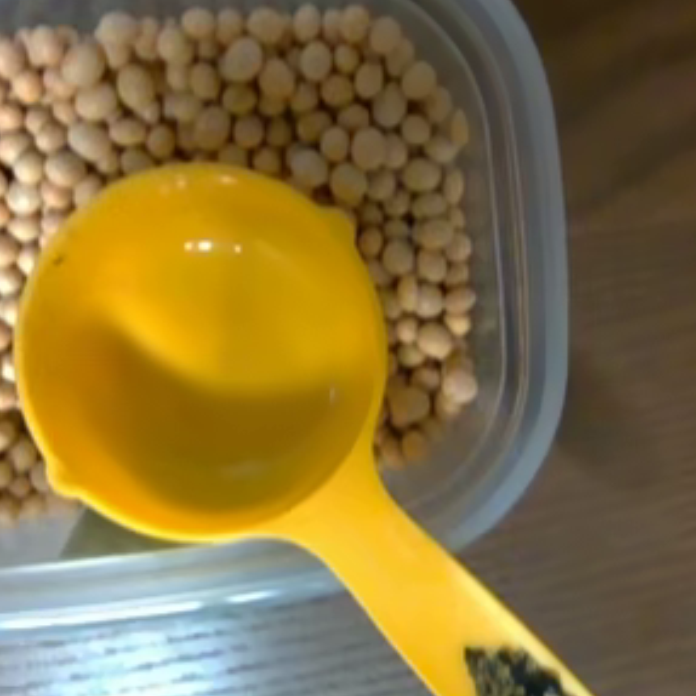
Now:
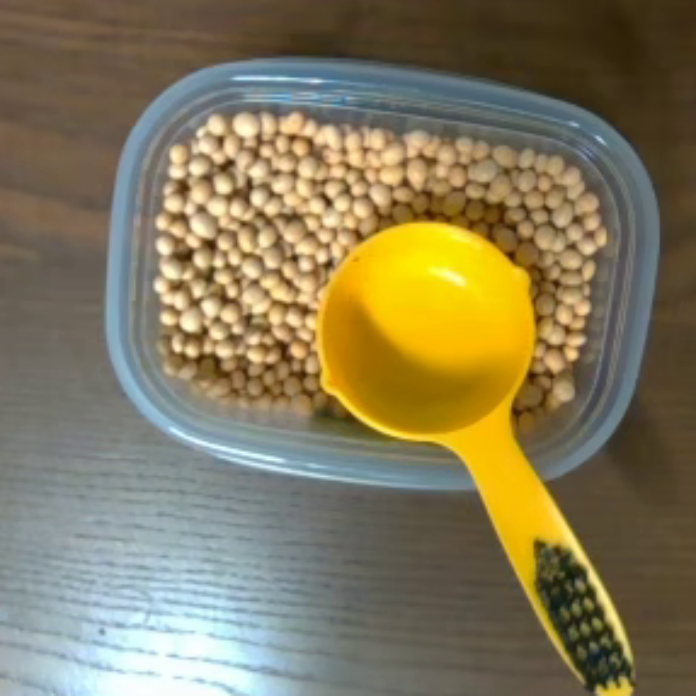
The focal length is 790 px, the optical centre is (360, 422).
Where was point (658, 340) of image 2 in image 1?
[585, 263]
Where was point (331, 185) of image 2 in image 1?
[5, 144]
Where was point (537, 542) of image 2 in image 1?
[468, 651]
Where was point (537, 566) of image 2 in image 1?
[478, 688]
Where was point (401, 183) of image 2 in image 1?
[117, 113]
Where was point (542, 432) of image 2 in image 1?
[443, 460]
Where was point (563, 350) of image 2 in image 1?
[445, 322]
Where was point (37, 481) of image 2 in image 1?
out of view
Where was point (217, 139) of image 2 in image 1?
out of view
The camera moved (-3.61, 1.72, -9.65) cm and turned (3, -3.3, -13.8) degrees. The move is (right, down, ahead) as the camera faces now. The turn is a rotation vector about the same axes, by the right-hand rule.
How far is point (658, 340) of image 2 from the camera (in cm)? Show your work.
Match in image 1: (585, 263)
Lens distortion: small
Without the rotation = (585, 263) rotated by (-3, 3.3, 13.8) degrees = (660, 367)
Parallax in y = 367 - 340 = 27 px
Pixels from centre = 367 - 422 = -55 px
Depth = (focal length * move down - pixels from centre * move ahead) / parallax = (790 * 1.72 - (-55) * (-9.65)) / 27 = (1358.8 - 530.75) / 27 = 828.05 / 27 = 30.7 cm
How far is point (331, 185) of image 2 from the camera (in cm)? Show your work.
Match in image 1: (5, 144)
Lens distortion: small
Without the rotation = (5, 144) rotated by (-3, 3.3, 13.8) degrees = (132, 127)
Parallax in x = 132 - 331 = -199 px
Pixels from centre = 132 - 360 = -228 px
Depth = (focal length * move right - pixels from centre * move ahead) / parallax = (790 * (-3.61) - (-228) * (-9.65)) / (-199) = (-2851.9 - 2200.2) / (-199) = -5052.1 / (-199) = 25.4 cm
